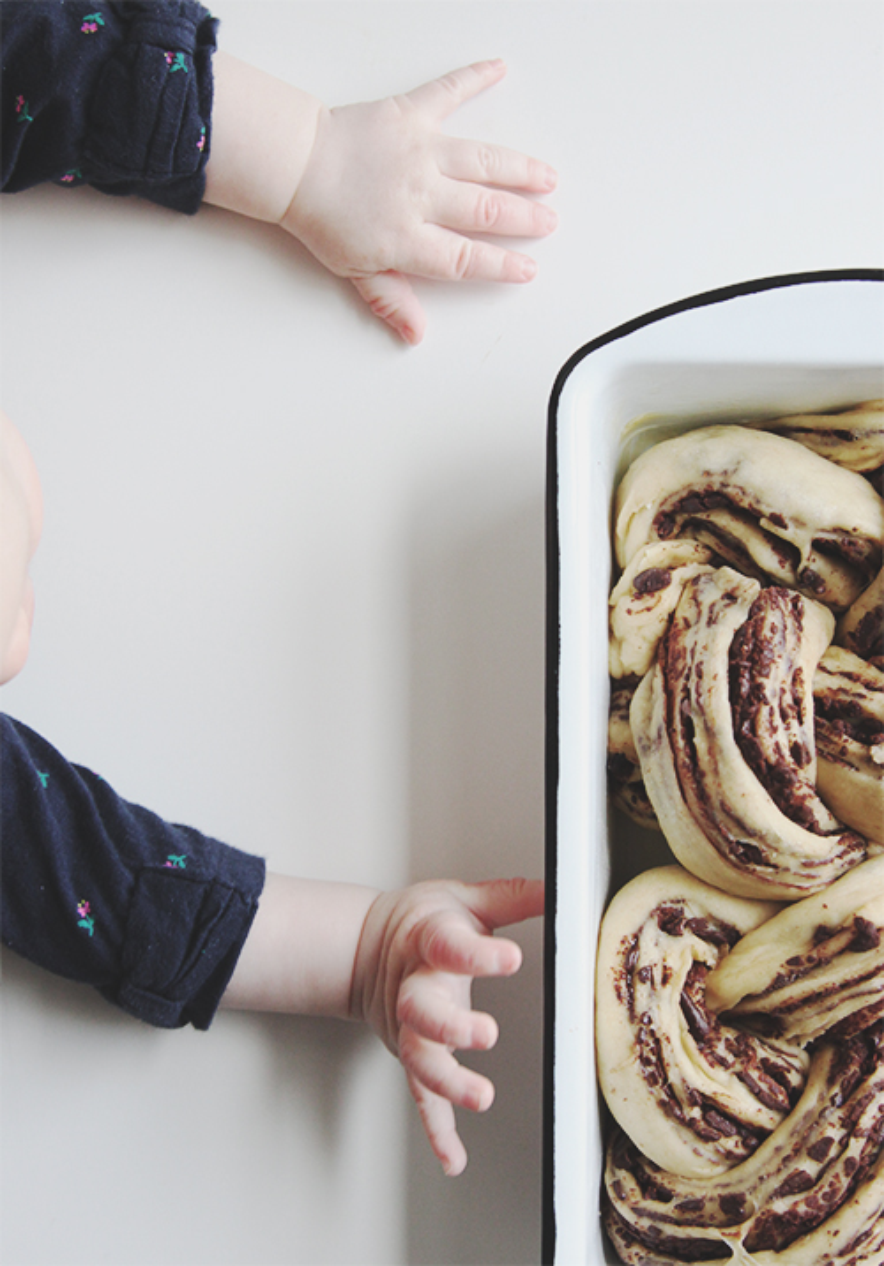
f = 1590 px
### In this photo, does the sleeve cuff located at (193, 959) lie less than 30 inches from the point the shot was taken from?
Yes

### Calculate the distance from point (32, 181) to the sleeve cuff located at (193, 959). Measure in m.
I get 0.278 meters.

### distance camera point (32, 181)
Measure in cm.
Depth: 56.4 centimeters.

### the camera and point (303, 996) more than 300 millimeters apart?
Yes

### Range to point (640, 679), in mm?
Roughly 478 millimeters from the viewpoint.

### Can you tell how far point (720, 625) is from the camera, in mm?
The camera is 462 millimeters from point (720, 625).

